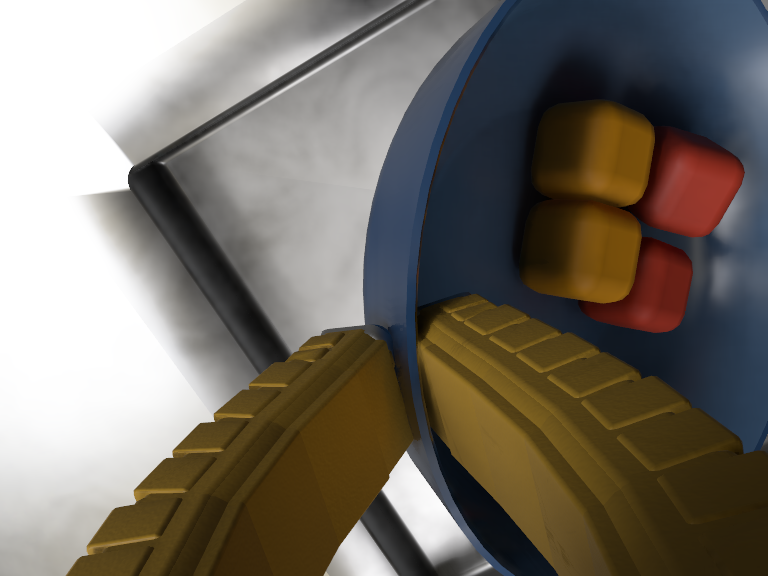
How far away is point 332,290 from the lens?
0.42 m

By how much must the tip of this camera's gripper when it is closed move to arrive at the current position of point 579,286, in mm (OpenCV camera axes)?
(52, -19, 46)

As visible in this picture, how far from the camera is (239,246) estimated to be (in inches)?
16.39

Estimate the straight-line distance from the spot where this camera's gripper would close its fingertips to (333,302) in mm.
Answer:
262

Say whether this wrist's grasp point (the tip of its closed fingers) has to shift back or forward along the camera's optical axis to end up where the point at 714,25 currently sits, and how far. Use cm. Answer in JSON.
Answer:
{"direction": "forward", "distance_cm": 5.5}

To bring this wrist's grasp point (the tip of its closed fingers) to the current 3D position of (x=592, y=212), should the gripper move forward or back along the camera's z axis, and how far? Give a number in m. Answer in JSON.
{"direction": "forward", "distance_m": 0.045}

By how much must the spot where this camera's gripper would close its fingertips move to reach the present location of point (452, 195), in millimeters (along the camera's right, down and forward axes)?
(15, -46, 47)

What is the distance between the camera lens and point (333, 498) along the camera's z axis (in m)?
0.14

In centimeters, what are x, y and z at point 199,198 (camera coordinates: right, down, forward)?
(-10.3, -5.0, 40.7)

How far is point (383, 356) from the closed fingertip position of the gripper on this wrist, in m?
0.02

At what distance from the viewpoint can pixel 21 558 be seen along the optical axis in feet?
1.62

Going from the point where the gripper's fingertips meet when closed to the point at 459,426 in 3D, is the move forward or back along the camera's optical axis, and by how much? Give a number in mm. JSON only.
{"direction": "back", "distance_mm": 28}

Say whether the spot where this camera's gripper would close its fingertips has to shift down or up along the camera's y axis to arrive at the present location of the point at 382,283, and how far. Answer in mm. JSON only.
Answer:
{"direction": "up", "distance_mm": 20}

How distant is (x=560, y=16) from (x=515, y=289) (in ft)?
0.27

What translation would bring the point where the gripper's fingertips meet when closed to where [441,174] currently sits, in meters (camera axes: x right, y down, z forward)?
(0.011, -0.052, 0.044)

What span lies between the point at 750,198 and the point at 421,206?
166mm

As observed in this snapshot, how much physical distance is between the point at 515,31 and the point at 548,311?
9.2 cm

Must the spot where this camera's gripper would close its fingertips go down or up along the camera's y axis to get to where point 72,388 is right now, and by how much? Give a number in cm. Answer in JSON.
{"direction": "down", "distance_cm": 4.3}

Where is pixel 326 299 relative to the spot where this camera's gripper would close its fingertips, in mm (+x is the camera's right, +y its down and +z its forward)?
(-39, -12, 259)

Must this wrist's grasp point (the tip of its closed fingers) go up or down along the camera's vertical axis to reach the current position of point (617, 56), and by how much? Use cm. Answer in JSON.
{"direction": "up", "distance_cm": 9.3}
